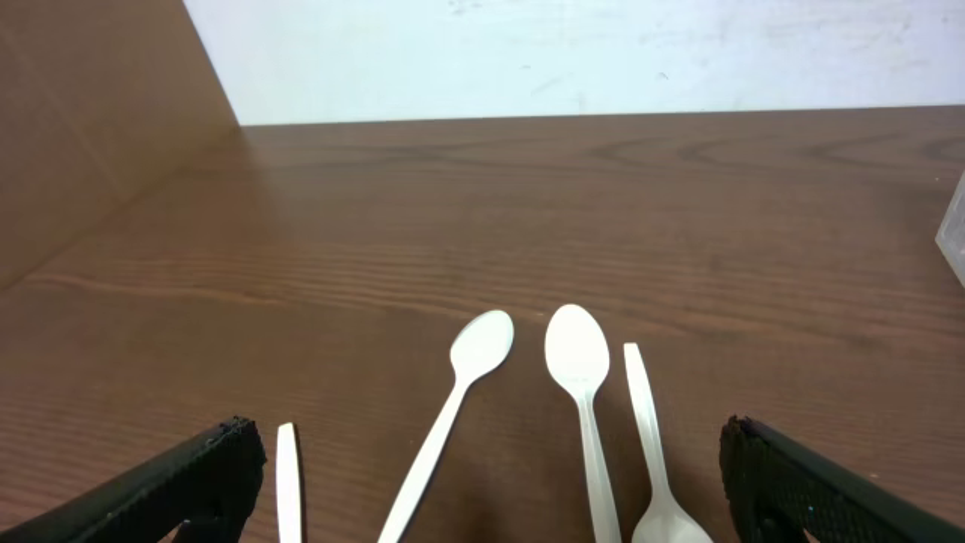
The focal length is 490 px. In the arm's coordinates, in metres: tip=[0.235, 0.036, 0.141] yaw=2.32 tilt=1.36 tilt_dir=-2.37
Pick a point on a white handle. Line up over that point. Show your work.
White handle: at (424, 466)
Going straight down, the gripper lands: below the image
Gap right in the image ≈ -0.049 m
Gap up in the image ≈ 0.085 m
Image right, in the arm's axes = (cos(yaw), sin(yaw)) = (cos(2.32), sin(2.32)) = (-0.681, 0.732)
Image up, in the arm's axes = (-sin(yaw), cos(yaw)) = (-0.732, -0.681)
Move = gap right × image right + gap up × image up = -0.049 × (-0.681, 0.732) + 0.085 × (-0.732, -0.681) = (-0.029, -0.094) m
New position = tip + move = (0.235, 0.036) + (-0.029, -0.094) = (0.206, -0.058) m
Length of the move = √((-0.029)² + (-0.094)²) = 0.098 m
Lined up already (within 0.02 m)? 0.098 ≥ 0.02, so no
